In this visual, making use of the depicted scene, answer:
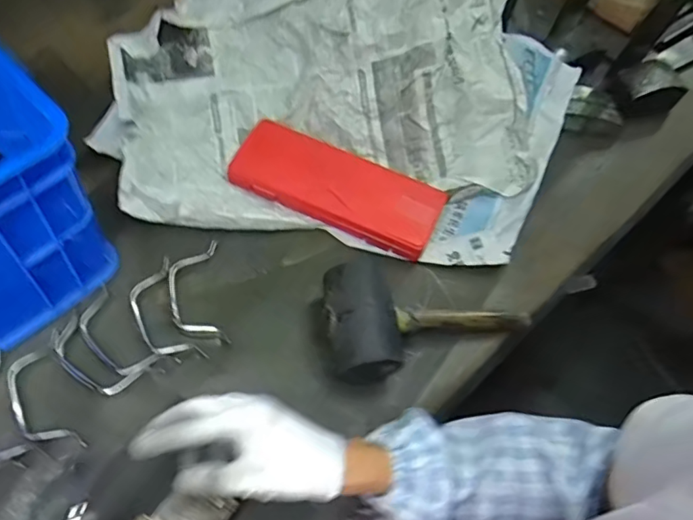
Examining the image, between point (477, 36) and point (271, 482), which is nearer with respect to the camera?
point (271, 482)

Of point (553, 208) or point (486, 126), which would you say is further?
point (553, 208)

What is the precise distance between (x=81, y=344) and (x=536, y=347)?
1.430 metres

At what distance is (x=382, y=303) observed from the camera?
0.553 m

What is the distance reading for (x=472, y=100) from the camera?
718 millimetres

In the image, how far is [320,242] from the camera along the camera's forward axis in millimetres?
651

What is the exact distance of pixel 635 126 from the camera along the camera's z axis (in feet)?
2.817

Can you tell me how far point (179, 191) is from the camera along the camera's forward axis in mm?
638

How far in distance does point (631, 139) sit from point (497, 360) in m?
0.404

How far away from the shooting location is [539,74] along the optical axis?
2.425 ft

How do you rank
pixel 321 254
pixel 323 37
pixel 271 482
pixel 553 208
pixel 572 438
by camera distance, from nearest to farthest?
pixel 271 482
pixel 572 438
pixel 321 254
pixel 323 37
pixel 553 208

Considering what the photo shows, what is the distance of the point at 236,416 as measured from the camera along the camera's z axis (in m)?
0.369

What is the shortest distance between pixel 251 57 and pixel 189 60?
0.081m

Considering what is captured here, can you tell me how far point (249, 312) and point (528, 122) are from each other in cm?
41.6

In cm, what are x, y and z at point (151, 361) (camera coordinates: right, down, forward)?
(-19.8, 10.4, 52.8)

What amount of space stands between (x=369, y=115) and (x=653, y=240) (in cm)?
104.5

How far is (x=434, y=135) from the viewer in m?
0.718

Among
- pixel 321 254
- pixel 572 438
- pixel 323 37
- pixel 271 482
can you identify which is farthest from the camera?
pixel 323 37

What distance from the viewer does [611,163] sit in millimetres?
801

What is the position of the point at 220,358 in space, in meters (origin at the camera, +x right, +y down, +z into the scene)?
(-0.133, 0.104, 0.553)

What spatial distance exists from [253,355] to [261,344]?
1.4 centimetres

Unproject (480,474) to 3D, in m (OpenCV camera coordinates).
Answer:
(0.102, 0.165, 0.411)

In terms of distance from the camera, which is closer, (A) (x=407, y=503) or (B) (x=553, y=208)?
(A) (x=407, y=503)
